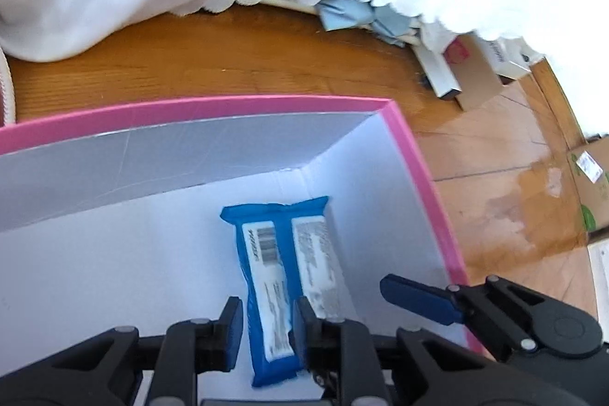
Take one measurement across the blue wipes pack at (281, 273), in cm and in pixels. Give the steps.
True size ≈ 11.9 cm
Opposite edges: (274, 203), (292, 377)
Size in the image = sqrt((292 - 274)^2 + (377 - 203)^2) = 175 px
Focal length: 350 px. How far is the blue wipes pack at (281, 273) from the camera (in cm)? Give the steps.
Depth = focal length * true size / size in the image = 350 * 11.9 / 175 = 23.8 cm
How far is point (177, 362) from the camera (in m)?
0.076
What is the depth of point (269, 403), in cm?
6.1
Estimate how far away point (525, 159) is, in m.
0.662
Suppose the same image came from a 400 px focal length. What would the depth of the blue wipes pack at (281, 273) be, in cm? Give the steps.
Depth = focal length * true size / size in the image = 400 * 11.9 / 175 = 27.2 cm
